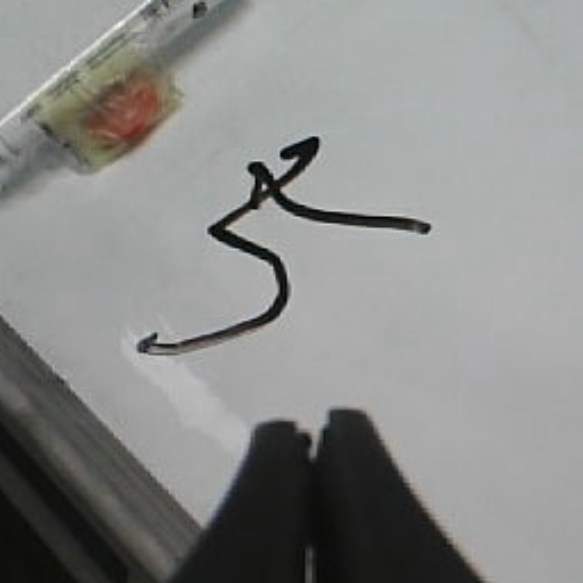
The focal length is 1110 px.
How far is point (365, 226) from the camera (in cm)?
34.8
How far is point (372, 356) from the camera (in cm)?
32.9
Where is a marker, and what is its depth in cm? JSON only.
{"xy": [96, 108], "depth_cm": 39.5}
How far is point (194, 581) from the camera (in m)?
0.08
